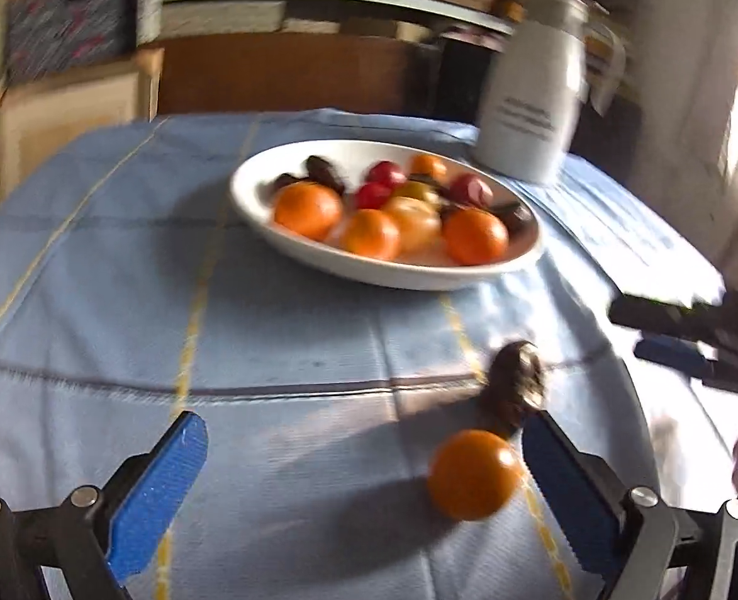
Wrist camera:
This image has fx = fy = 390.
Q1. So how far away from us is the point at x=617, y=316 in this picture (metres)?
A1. Roughly 0.160 metres

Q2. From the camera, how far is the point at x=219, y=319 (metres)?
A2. Roughly 0.214 metres

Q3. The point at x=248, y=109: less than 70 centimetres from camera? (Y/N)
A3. N

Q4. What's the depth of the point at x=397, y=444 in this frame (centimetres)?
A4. Roughly 16.9 centimetres

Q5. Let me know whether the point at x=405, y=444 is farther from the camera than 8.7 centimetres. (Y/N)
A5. Y

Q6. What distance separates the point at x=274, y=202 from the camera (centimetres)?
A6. Roughly 24.6 centimetres

